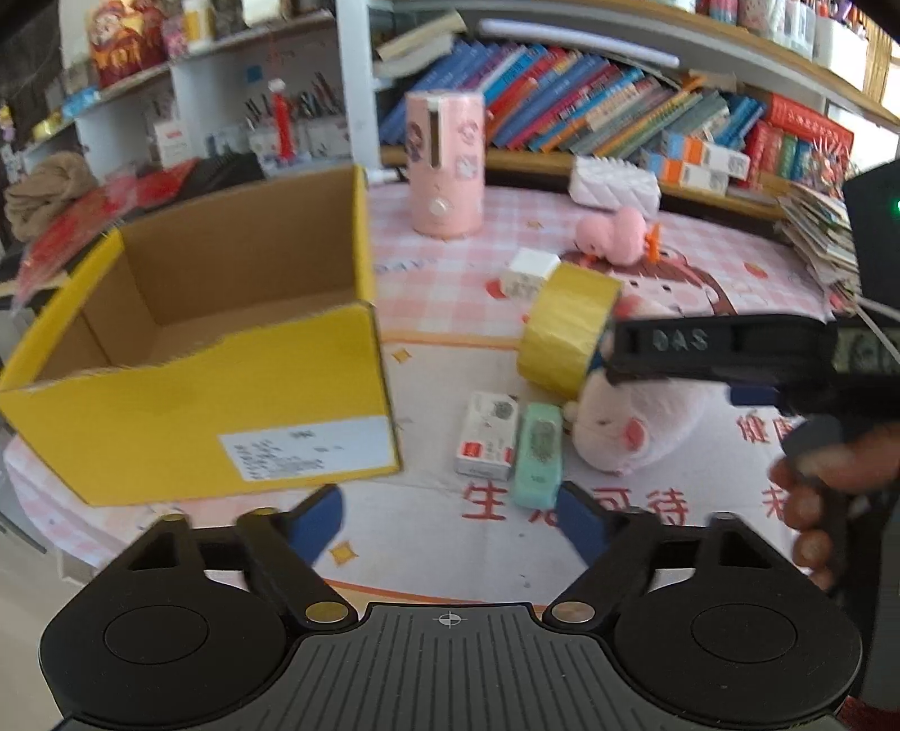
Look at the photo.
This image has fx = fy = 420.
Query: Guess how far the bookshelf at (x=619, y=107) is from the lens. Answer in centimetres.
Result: 52.0 cm
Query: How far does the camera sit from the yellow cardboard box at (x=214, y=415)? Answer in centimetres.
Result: 17.9 cm
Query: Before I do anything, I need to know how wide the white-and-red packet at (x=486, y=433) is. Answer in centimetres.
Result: 3.3 cm
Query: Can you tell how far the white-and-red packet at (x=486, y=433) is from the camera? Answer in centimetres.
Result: 24.4 cm
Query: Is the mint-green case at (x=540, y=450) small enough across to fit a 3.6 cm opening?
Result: yes
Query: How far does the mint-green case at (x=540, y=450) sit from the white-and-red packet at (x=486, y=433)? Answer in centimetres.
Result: 3.3 cm
